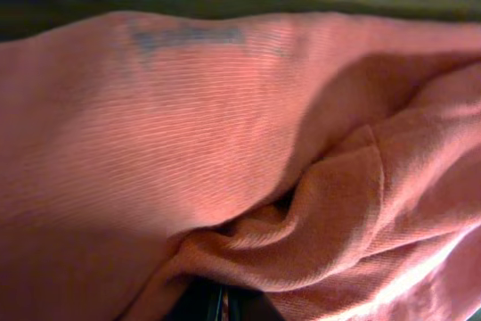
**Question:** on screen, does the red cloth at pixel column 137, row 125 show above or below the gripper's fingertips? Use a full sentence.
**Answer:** In the photo, the red cloth at pixel column 137, row 125 is above the gripper's fingertips.

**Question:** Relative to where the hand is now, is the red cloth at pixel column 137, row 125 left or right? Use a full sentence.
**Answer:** To bring the tool in line with the red cloth at pixel column 137, row 125, nudge it left.

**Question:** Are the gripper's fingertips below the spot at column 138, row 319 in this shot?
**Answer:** No.

